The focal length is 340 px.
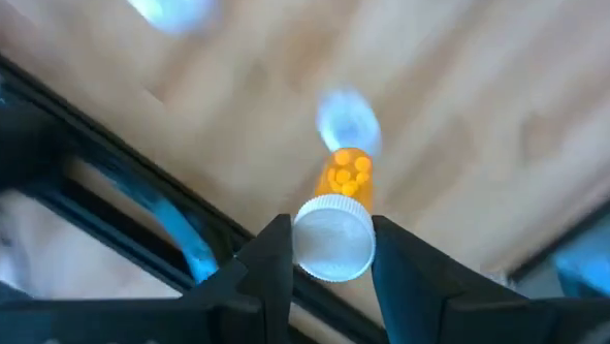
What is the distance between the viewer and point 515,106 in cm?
25.7

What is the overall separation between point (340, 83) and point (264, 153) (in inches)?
3.25

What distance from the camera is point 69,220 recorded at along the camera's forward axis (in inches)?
11.44

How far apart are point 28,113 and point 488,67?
0.320 meters

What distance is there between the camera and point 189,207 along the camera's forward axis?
0.908 feet

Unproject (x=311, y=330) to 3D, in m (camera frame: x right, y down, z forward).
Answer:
(0.006, 0.156, 0.328)

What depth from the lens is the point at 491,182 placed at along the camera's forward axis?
0.280 m

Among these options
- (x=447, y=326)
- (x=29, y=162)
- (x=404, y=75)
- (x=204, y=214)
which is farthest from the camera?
(x=204, y=214)

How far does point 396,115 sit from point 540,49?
0.110 m

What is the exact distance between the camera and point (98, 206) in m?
0.288

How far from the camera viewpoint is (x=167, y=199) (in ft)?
0.886

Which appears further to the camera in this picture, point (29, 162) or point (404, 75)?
point (404, 75)

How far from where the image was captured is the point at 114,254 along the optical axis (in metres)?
0.303

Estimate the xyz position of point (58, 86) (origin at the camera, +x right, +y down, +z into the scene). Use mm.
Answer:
(-195, -68, 259)

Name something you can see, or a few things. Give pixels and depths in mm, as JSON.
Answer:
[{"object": "orange medicine bottle", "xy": [348, 176], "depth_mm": 142}, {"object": "white cap", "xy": [331, 253], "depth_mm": 101}]

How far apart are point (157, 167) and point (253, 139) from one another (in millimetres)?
86

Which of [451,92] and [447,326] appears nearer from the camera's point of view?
[447,326]

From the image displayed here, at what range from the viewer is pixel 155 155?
0.917ft
